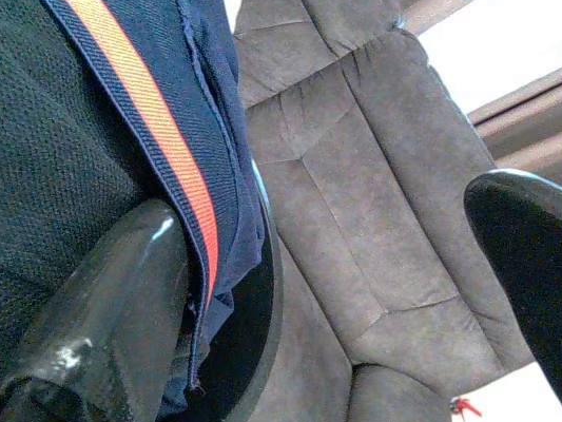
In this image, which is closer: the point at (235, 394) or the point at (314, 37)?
the point at (235, 394)
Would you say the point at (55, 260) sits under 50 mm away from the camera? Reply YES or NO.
NO
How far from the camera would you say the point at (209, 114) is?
116 mm
